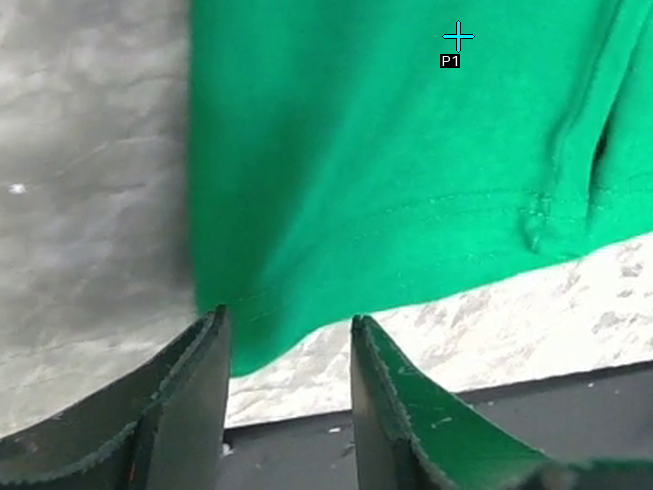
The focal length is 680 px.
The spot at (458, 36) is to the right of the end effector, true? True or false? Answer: True
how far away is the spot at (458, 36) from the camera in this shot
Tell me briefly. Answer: 16.4 cm.
